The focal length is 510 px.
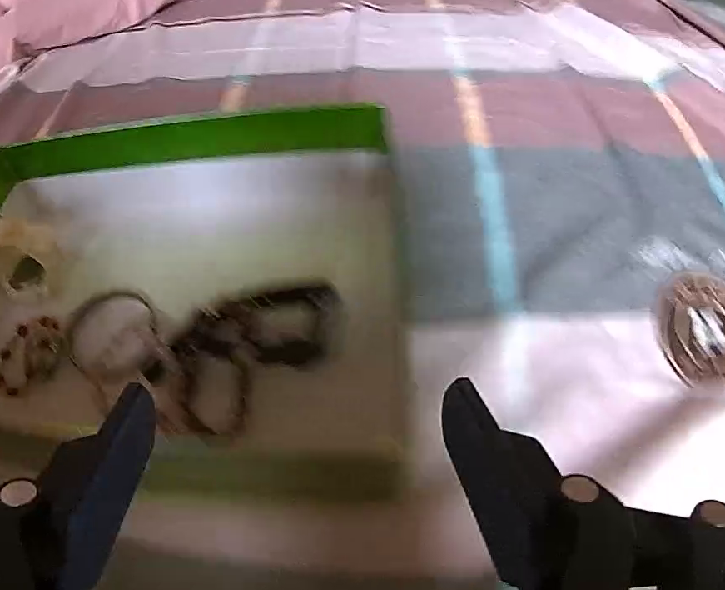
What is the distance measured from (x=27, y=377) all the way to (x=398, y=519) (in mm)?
221

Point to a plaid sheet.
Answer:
[560, 182]

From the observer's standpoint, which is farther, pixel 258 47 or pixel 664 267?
pixel 258 47

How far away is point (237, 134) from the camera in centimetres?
29.1

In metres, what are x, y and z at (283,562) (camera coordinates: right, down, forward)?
(-0.031, 0.117, 0.200)

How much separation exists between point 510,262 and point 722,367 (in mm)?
147

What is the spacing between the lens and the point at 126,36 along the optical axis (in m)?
0.532

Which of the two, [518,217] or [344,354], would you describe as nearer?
[344,354]

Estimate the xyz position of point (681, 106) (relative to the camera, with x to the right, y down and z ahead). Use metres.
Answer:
(0.307, -0.168, 0.392)

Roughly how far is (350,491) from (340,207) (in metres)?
0.188

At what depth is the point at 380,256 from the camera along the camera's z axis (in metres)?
0.301

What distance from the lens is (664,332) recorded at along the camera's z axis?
0.260 metres

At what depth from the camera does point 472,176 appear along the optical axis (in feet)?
1.122

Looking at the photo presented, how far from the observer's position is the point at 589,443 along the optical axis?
0.226m

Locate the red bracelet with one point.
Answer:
[31, 352]

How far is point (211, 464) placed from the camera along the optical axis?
0.570 ft

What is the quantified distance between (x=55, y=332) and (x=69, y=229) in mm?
93

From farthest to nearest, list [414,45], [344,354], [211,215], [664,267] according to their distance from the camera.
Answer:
1. [414,45]
2. [211,215]
3. [664,267]
4. [344,354]

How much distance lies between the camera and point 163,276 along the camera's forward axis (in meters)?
0.298
